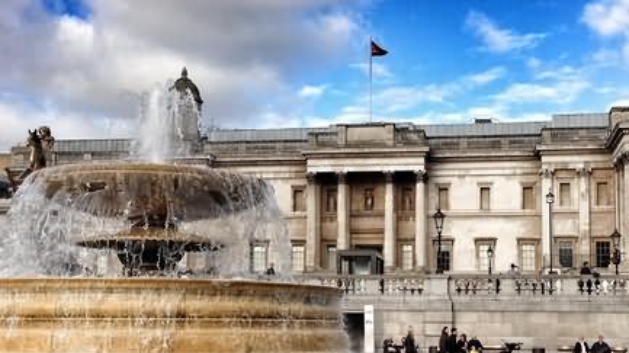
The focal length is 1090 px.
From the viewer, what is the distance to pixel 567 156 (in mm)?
59742

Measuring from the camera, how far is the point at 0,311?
1549 cm

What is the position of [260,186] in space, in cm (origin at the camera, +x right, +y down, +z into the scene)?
(-99, 19, 2019)

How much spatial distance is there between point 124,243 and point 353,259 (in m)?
40.9

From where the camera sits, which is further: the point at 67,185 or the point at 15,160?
the point at 15,160

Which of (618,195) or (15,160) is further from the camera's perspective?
(15,160)

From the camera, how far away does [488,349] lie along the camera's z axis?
1352 inches

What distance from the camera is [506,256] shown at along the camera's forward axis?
2431 inches

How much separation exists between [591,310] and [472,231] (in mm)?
28430

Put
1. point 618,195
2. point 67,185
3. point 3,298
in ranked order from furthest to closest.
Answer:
point 618,195
point 67,185
point 3,298

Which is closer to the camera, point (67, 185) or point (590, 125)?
point (67, 185)

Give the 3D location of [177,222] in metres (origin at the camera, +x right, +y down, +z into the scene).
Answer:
(-2.68, 0.91, 21.48)

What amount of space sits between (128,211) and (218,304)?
4.89m

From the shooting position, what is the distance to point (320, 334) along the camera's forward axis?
55.5 feet

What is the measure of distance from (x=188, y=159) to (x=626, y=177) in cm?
2366

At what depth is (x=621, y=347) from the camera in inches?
1318

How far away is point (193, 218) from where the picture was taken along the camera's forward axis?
21.9 meters

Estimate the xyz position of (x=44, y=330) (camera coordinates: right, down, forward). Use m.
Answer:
(-3.74, 2.13, 15.23)

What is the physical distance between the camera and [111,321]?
15277 mm

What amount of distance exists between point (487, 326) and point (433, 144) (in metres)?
29.0

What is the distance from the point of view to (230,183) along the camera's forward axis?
19.1 metres

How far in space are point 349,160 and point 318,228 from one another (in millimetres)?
4616

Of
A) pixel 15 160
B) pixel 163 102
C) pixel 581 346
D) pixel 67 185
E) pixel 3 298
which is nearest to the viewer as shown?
pixel 3 298
